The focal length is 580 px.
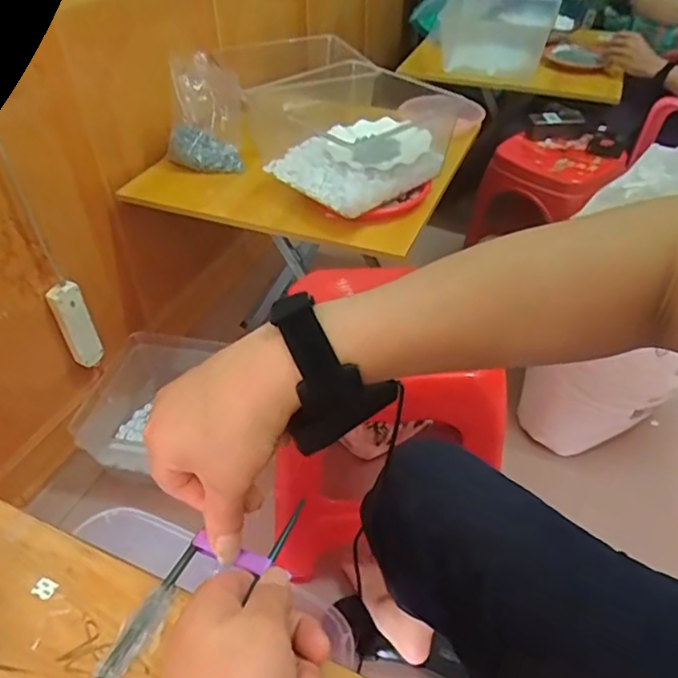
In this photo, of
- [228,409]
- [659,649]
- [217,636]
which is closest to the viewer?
[217,636]

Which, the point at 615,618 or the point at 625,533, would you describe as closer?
the point at 615,618

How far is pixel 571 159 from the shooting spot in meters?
1.395

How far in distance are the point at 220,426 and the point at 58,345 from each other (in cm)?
98.0

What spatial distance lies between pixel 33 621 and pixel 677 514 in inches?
52.83

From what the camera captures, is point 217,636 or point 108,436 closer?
point 217,636

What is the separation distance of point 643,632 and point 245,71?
168.1 centimetres

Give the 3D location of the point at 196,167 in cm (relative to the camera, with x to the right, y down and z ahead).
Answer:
(-30.2, -36.3, 123.5)

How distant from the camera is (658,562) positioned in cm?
130.2

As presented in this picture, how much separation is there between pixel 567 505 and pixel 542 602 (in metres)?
0.851

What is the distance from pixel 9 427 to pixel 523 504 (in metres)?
0.952

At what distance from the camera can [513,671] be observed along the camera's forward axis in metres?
0.538

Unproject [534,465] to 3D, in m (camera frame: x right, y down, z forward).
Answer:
(0.441, 0.284, 1.312)

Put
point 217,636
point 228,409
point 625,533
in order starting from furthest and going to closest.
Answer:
point 625,533 → point 228,409 → point 217,636

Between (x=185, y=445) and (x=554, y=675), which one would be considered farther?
(x=554, y=675)

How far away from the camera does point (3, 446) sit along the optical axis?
1092mm

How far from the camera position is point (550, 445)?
1.283 meters

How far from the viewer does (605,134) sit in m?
1.368

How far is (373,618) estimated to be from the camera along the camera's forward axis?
952 millimetres

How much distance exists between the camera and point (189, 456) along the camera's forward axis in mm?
319

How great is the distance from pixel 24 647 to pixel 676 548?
4.481 ft

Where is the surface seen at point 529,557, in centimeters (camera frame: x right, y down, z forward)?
(18.5, 21.2, 56.5)

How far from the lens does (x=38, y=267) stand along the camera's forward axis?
3.496 feet
